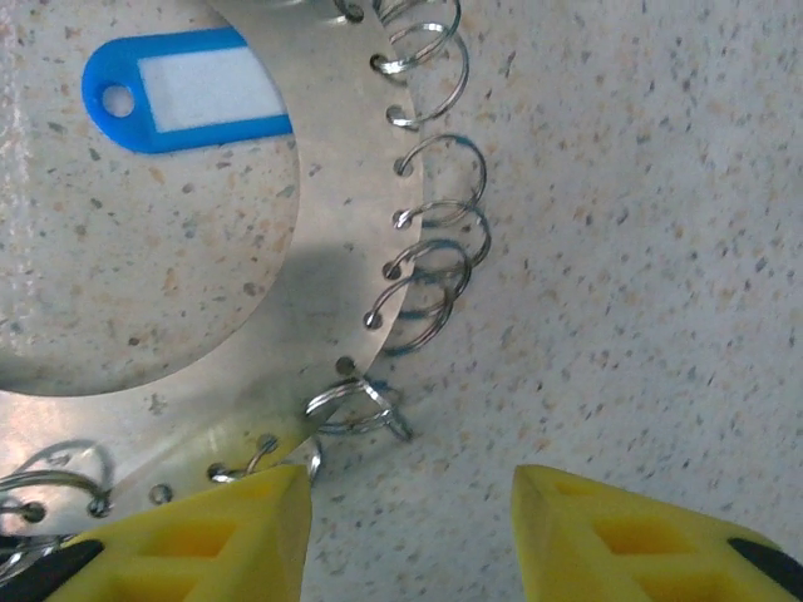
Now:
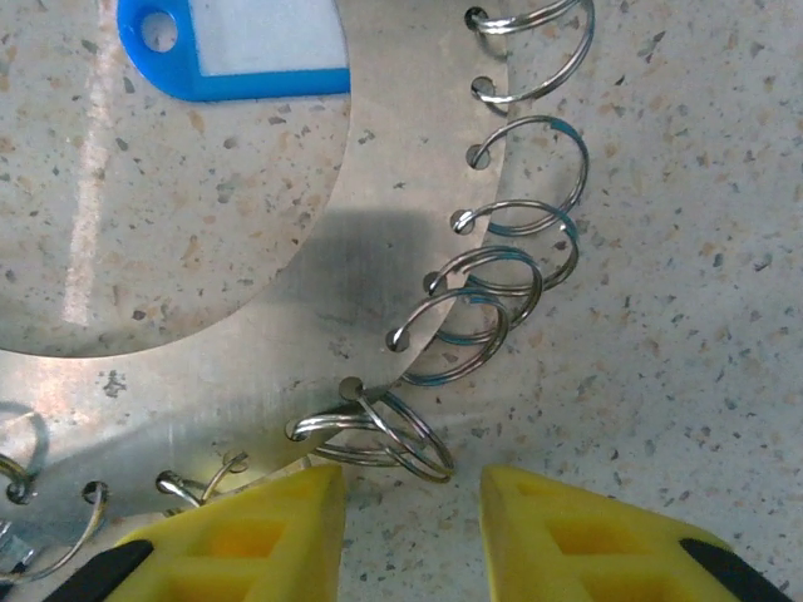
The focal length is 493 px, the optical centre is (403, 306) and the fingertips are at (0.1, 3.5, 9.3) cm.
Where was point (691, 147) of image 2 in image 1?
[552, 137]
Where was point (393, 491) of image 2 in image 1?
[371, 447]
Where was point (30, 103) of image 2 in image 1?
[12, 181]
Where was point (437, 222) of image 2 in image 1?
[383, 224]
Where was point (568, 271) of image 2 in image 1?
[486, 250]
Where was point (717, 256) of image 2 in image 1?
[587, 217]
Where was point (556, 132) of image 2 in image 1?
[451, 142]
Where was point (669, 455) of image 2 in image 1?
[581, 379]
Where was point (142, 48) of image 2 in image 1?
[105, 115]
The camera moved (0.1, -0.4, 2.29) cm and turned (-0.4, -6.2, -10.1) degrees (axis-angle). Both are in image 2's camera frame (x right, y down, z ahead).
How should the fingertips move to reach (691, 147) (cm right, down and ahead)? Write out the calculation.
Match in image 1: (552, 137)
Lens distortion: small
Without the rotation = (552, 137) rotated by (0.4, 6.2, 10.1) degrees = (642, 161)
Disparity in x = 642 − 691 = -49 px
Pixels from centre = 642 − 403 = 239 px
Depth = (focal length × move right − pixels from centre × move ahead) ÷ disparity = (493 × 0.1 − 239 × 2.29) ÷ (-49) = (49.3 − 547.31) ÷ (-49) = -498.01 ÷ (-49) = 10.2 cm
Right of the camera = (x − centre x) × depth ÷ focal length = (691 − 403) × 10.2 ÷ 493 = 6.0 cm
Down from the camera = (y − centre y) × depth ÷ focal length = (147 − 306) × 10.2 ÷ 493 = -3.3 cm
Offset = (right, down, depth) − fingertips = (6.0, -3.3, 10.2) − (0.1, 3.5, 9.3) = (5.9, -6.8, 0.9) cm
Would the fingertips close on that exact spot? no
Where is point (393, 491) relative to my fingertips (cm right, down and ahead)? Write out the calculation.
Match in image 1: (371, 447)
Lens distortion: small
Without the rotation = (371, 447) rotated by (0.4, 6.2, 10.1) degrees = (400, 440)
Disparity in y = 440 − 491 = -51 px
Pixels from centre = 440 − 306 = 134 px
Depth = (focal length × move down − pixels from centre × move ahead) ÷ disparity = (493 × (-0.4) − 134 × 2.29) ÷ (-51) = (-197.2 − 306.86) ÷ (-51) = -504.06 ÷ (-51) = 9.9 cm
Right of the camera = (x − centre x) × depth ÷ focal length = (393 − 403) × 9.9 ÷ 493 = -0.2 cm
Down from the camera = (y − centre y) × depth ÷ focal length = (491 − 306) × 9.9 ÷ 493 = 3.7 cm
Offset = (right, down, depth) − fingertips = (-0.2, 3.7, 9.9) − (0.1, 3.5, 9.3) = (-0.3, 0.2, 0.6) cm
Would the fingertips close on that exact spot? yes
